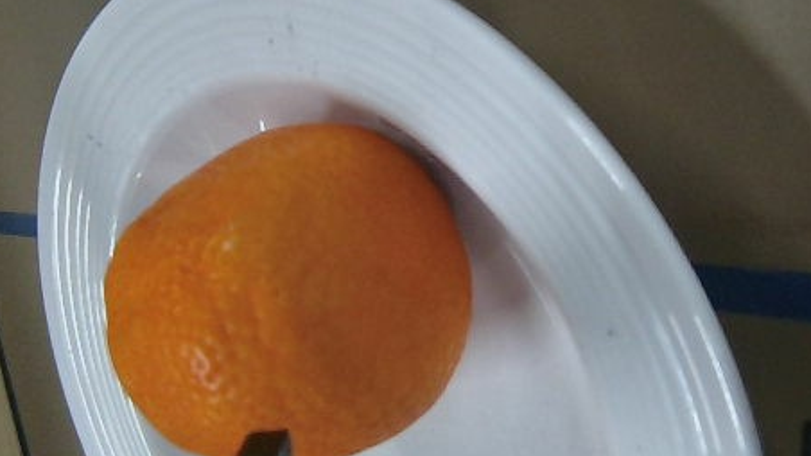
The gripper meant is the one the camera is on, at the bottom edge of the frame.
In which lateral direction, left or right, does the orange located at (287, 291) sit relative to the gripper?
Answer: Going by the photo, left.
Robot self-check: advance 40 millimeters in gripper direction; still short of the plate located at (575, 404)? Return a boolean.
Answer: False
